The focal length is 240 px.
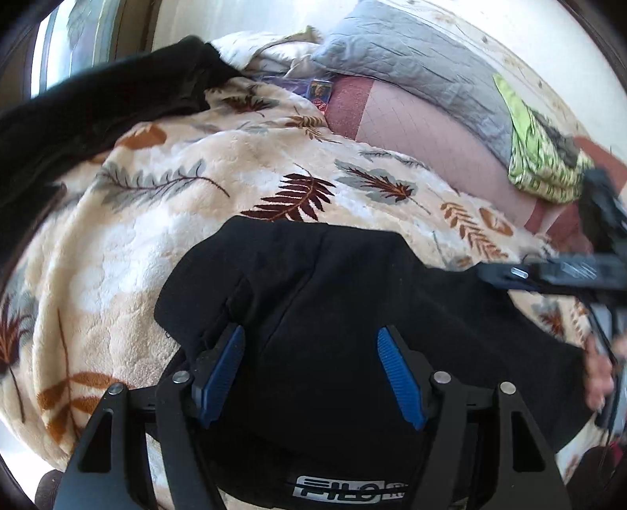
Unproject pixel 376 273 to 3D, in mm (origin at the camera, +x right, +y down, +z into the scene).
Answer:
(36, 10, 136)

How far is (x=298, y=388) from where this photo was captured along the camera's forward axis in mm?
95

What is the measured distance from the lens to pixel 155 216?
0.160 metres

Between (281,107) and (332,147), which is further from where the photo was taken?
(281,107)

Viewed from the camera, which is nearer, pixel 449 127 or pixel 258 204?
pixel 258 204

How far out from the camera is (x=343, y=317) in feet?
0.382

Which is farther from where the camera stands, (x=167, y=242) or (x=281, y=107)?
(x=281, y=107)

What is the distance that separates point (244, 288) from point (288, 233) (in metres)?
0.043

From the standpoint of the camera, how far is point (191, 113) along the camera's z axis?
1.178 ft

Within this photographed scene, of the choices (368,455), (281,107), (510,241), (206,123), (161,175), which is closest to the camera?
(368,455)

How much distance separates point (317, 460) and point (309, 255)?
0.352 feet

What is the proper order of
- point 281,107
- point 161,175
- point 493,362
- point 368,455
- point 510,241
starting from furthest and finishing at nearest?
point 281,107, point 510,241, point 161,175, point 493,362, point 368,455

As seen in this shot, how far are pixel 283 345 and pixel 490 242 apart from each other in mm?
401

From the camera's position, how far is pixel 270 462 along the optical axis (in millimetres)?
80

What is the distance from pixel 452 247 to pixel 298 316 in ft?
0.836

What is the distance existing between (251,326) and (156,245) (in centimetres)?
9.4

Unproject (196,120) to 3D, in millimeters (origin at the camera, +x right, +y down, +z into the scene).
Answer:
(-208, -243, 349)

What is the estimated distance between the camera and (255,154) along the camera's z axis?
258 millimetres

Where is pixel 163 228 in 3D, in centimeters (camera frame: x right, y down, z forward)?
(-10.9, -2.0, 15.2)

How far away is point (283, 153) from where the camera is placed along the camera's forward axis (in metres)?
0.309

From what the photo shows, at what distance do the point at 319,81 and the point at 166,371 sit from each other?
642mm

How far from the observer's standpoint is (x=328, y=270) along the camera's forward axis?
128mm

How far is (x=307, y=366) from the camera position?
0.101m
